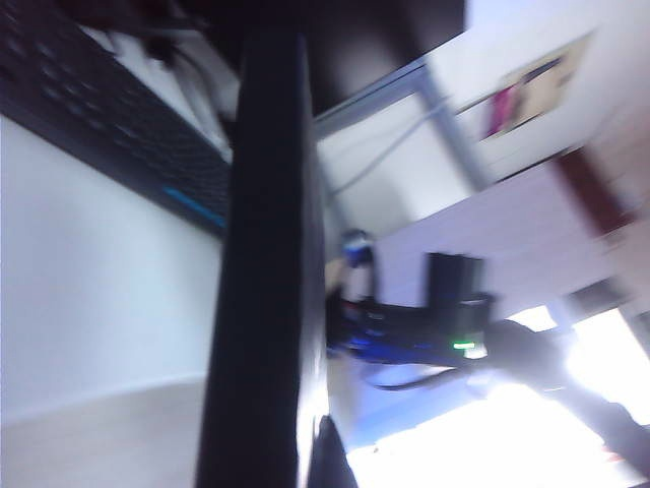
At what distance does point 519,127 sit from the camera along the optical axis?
1538 millimetres

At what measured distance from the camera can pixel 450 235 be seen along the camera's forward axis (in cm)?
73.8

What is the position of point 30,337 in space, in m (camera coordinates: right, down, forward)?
(-0.148, 0.045, 0.226)

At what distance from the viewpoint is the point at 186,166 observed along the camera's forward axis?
0.459 meters

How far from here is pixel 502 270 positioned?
0.709 m

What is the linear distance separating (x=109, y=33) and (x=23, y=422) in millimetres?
395

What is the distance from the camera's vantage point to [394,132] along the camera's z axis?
929 mm

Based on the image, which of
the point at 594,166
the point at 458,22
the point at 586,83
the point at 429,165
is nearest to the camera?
the point at 458,22

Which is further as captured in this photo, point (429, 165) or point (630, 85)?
point (630, 85)

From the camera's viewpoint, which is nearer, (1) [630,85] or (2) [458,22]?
(2) [458,22]

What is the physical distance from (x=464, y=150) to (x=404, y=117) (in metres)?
0.142

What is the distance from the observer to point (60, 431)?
28.5cm

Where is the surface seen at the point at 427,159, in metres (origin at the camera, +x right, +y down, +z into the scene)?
(0.182, -0.168, 0.901)

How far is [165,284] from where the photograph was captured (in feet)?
1.193

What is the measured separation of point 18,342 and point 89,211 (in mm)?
121

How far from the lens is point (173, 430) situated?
38.3 cm

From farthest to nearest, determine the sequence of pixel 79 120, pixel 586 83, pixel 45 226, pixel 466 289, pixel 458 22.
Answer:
pixel 586 83 > pixel 458 22 > pixel 466 289 > pixel 79 120 > pixel 45 226

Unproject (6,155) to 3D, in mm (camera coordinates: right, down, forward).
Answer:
(-189, -52, 267)

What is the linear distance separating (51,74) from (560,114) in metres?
1.628

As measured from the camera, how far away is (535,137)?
1.694 meters

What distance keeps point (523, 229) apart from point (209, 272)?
49.6 cm

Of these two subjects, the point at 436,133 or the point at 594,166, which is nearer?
the point at 436,133

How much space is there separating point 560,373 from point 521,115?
3.982ft
